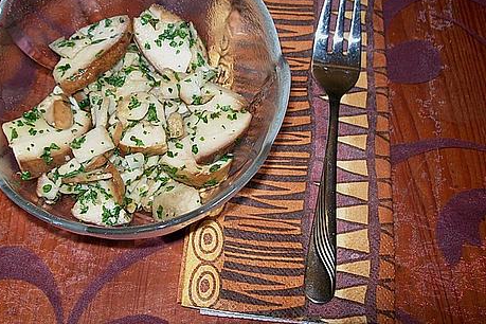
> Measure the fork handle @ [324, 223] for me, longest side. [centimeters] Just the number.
9.6
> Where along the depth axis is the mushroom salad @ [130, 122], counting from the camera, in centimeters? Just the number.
47.1
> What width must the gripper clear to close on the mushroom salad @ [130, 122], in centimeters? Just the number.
10.2
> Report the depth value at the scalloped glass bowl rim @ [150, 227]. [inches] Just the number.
17.2
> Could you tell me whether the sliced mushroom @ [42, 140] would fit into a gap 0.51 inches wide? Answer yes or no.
No
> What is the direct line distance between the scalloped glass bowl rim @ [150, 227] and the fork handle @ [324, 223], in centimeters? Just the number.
9.1
